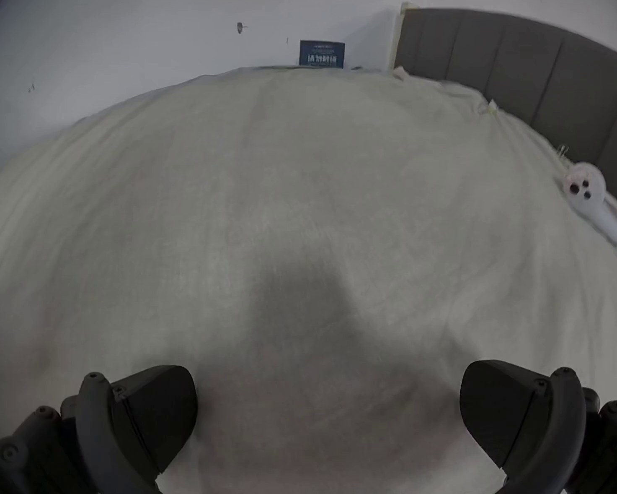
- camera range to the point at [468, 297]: 105 mm.
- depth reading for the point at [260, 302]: 106 mm.
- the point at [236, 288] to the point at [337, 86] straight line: 433 mm.
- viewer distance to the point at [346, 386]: 82 mm.
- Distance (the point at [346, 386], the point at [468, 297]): 79 mm.
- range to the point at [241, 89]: 370 mm.
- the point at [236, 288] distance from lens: 110 mm.
